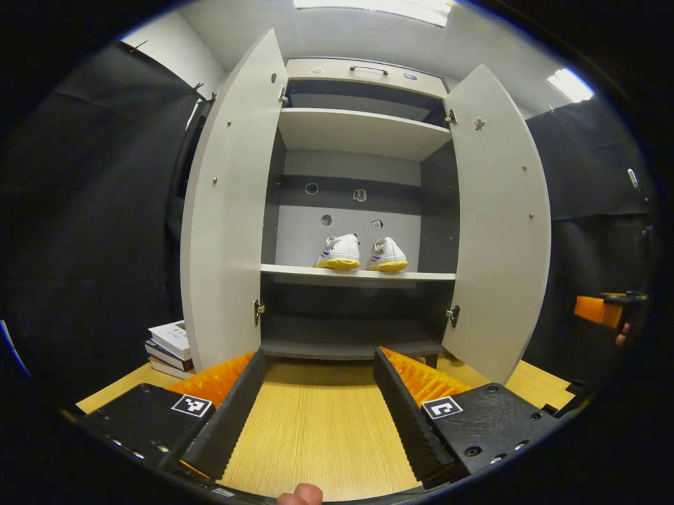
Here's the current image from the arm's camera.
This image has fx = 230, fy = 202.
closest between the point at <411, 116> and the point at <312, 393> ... The point at <312, 393>.
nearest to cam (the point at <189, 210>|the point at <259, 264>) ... The point at <189, 210>.
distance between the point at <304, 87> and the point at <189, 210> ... 57 centimetres.
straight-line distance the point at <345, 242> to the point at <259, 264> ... 21 centimetres.
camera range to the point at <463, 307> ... 46 centimetres.
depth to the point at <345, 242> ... 45 centimetres.
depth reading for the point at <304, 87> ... 48 centimetres.
